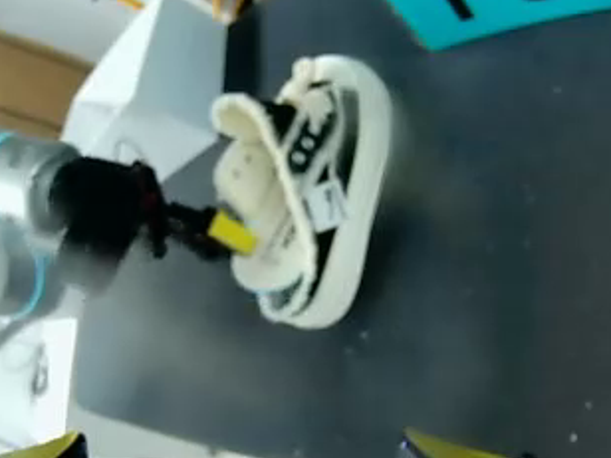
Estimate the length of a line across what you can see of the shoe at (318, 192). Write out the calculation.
Physical span ≈ 13.8 cm
Edge pixels: (217, 192), (379, 192)
Apparent span = 379 − 217 = 162 px
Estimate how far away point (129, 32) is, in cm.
65.2
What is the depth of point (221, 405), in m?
0.433
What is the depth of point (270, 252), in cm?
34.4
